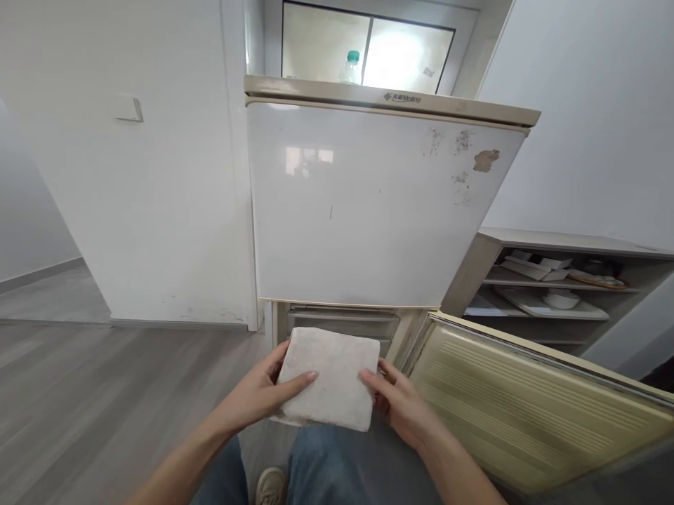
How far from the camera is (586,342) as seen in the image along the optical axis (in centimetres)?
125.6

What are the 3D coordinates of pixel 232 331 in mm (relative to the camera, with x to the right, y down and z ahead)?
(-655, 656, 1361)

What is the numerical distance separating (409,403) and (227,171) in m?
1.12

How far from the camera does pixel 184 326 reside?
1.41 meters

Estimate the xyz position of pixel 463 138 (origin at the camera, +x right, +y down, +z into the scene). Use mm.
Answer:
(226, -271, 392)

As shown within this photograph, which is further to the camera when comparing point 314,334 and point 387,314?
point 387,314

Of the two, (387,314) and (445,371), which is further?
(387,314)

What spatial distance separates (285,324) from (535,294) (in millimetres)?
1299

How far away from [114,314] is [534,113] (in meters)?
2.22

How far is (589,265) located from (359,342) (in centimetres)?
163.1

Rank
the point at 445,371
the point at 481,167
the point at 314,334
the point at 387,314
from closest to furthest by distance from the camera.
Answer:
the point at 314,334
the point at 481,167
the point at 445,371
the point at 387,314

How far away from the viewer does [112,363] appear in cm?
114.3

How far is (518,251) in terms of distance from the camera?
104.2 centimetres

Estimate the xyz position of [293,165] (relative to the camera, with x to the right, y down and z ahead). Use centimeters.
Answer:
(-24.1, -64.1, 120.8)

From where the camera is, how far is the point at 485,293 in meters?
1.24

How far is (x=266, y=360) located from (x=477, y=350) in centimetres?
56.0

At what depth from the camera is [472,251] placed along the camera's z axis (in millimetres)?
905

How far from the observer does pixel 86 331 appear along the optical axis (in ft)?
4.63

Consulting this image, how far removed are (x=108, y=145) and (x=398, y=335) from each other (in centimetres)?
147.2

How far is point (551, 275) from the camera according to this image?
37.83 inches

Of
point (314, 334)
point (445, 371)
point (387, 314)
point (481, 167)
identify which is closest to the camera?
point (314, 334)

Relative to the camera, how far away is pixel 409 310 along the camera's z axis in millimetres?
726
